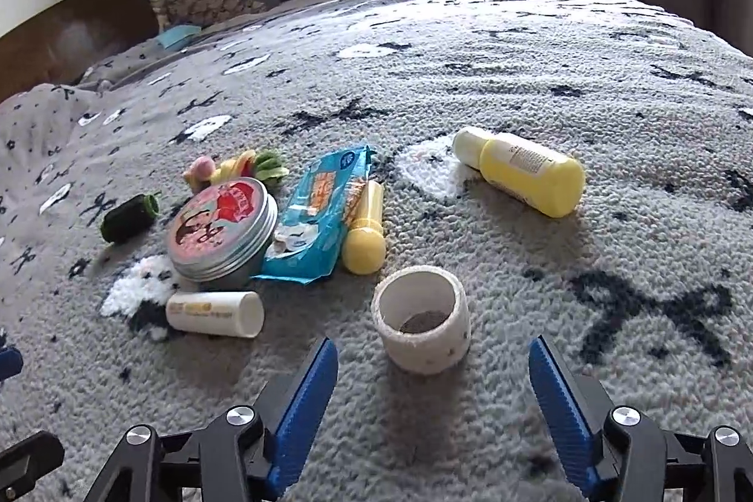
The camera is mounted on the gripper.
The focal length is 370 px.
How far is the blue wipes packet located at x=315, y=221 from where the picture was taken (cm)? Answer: It's about 18 cm away.
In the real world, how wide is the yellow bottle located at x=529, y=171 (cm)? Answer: Probably around 3 cm.
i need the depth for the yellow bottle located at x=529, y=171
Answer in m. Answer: About 0.18 m from the camera.
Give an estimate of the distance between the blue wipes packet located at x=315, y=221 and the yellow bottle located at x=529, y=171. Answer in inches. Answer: Looks like 4 in.
